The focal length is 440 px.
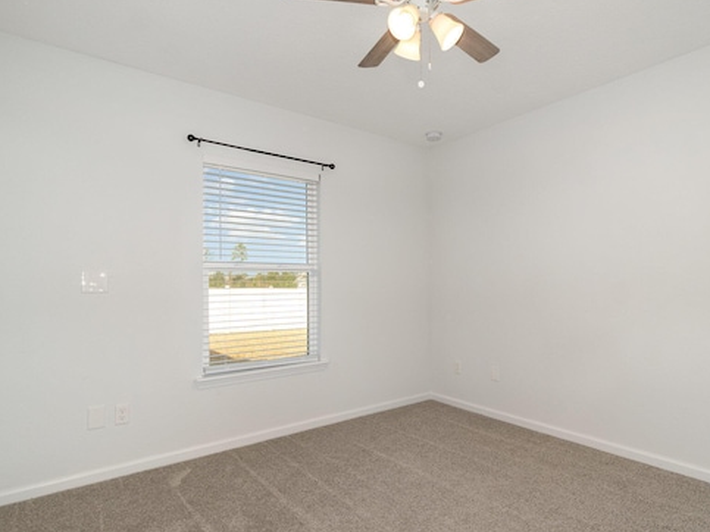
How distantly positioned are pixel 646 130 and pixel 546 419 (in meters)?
2.24

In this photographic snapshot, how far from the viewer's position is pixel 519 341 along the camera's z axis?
11.7ft

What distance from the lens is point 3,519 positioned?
2.39 m

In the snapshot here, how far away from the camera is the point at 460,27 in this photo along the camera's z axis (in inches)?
71.7

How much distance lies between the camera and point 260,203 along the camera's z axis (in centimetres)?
352

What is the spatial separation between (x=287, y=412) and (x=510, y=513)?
1910 mm

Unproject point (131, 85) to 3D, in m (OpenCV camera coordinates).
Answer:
(-1.43, -1.16, 3.01)

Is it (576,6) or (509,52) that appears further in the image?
(509,52)

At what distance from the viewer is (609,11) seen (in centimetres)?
218

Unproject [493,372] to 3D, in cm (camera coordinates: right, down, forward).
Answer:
(123, 95, 378)

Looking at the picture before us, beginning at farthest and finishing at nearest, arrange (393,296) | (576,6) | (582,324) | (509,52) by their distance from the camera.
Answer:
(393,296), (582,324), (509,52), (576,6)

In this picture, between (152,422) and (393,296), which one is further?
(393,296)

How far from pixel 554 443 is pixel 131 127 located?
3.66 metres

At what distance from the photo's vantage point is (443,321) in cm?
433

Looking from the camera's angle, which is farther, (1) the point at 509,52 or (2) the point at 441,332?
(2) the point at 441,332

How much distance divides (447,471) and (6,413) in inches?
100

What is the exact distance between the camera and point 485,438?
3.25 m

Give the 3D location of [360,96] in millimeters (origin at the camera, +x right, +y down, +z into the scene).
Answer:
(57, -1270, 3307)

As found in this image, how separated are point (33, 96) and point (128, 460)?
225 cm

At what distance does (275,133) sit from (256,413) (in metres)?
2.18

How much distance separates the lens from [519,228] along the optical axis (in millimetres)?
3588

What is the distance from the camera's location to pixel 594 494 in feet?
7.64

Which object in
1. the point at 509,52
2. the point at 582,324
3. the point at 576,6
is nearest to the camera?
the point at 576,6
